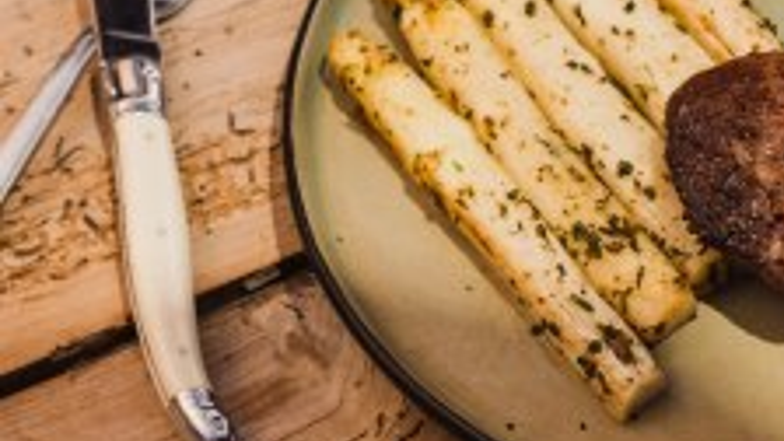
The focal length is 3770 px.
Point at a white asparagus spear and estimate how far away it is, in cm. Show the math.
Position in the image: (495, 222)
Opposite edges: (337, 33), (642, 404)
Size in pixels = sqrt((642 - 337)^2 + (404 - 33)^2) = 480 px
Real size: about 12.0 cm
Distance from the camera = focal length * real size / size in pixels = 3770 * 12.0 / 480 = 94.2 cm
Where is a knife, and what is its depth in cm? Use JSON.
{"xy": [145, 138], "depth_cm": 97.4}
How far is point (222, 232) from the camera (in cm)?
98.0
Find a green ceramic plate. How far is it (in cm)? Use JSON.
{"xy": [743, 334], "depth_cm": 93.9}
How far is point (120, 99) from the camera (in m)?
0.987
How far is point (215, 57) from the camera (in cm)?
101.8
